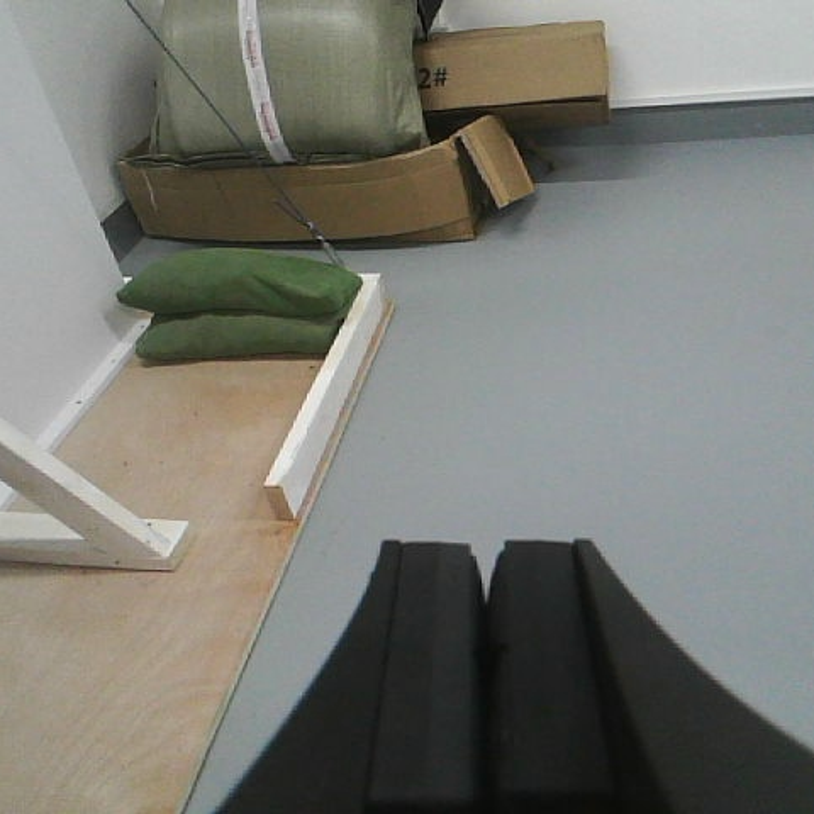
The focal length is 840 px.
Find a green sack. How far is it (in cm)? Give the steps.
Pixel: (194, 280)
Edges: (135, 279), (360, 284)
Size in pixels = √((360 − 135)² + (284 − 279)²) = 225 px
Real size ≈ 45.8 cm
Depth = focal length × real size / size in pixels = 840 × 45.8 / 225 = 171.0 cm
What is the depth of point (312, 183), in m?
2.029
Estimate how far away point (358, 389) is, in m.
1.662
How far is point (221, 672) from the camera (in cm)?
115.7
